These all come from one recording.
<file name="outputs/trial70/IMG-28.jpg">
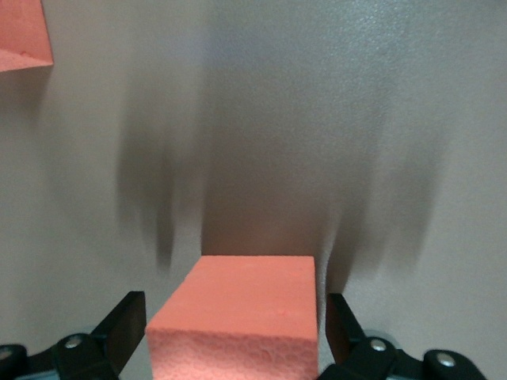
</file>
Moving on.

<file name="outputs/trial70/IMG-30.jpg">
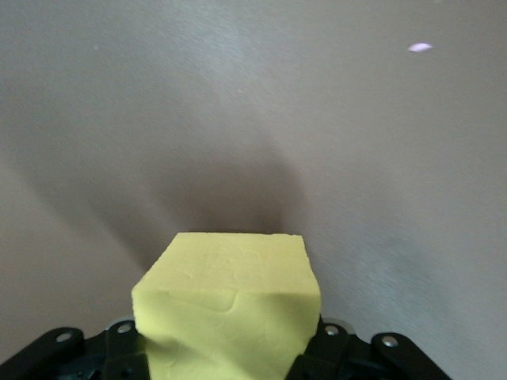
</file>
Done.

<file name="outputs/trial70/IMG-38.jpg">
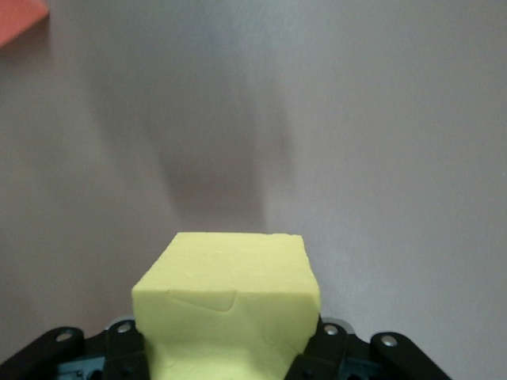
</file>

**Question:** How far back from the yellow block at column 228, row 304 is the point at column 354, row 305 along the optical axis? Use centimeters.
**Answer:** around 15.7 centimeters

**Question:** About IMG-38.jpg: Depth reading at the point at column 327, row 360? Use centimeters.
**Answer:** around 9.2 centimeters

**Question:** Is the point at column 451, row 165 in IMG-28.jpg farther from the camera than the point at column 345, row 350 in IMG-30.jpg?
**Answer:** yep

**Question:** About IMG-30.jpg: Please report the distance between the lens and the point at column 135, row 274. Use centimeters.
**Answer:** around 18.5 centimeters

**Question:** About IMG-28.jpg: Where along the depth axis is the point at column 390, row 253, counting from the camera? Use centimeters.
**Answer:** around 14.7 centimeters

